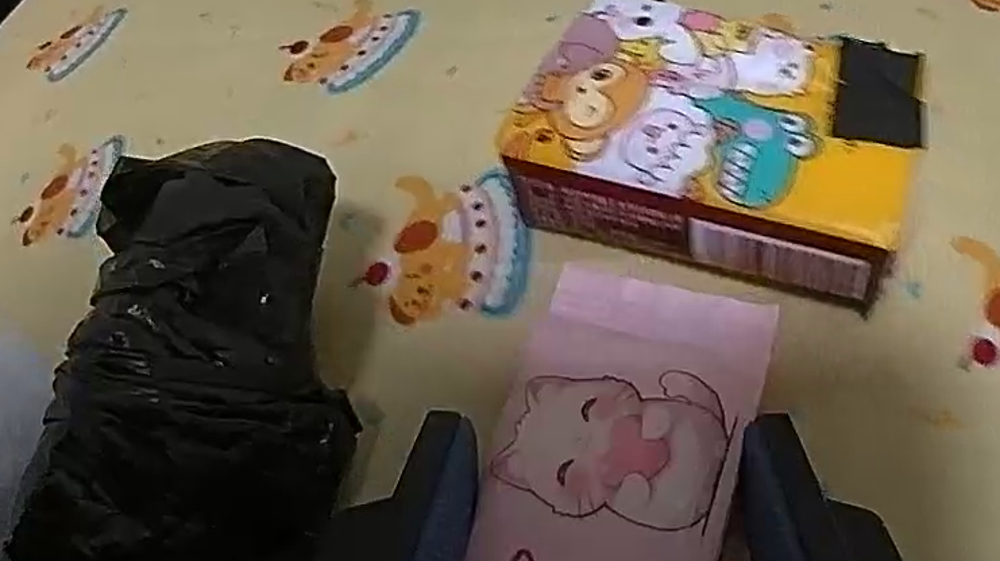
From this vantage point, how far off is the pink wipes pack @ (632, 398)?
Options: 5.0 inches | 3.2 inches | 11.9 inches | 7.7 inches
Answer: 5.0 inches
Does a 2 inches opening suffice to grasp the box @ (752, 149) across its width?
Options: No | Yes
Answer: No
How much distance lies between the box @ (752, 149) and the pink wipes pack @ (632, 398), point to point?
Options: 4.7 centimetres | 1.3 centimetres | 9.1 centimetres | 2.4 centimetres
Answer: 4.7 centimetres
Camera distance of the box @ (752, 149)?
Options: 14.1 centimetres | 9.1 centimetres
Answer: 14.1 centimetres
